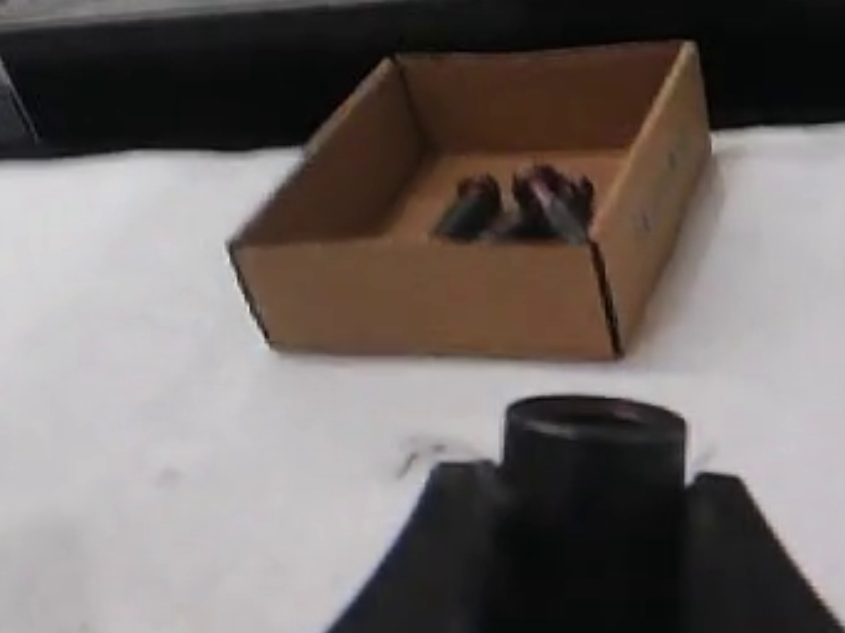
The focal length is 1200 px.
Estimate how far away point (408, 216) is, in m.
0.55
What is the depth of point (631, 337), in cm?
43.7
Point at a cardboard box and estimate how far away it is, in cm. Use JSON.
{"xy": [344, 270], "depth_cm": 44.4}
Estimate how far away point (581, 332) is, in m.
0.42
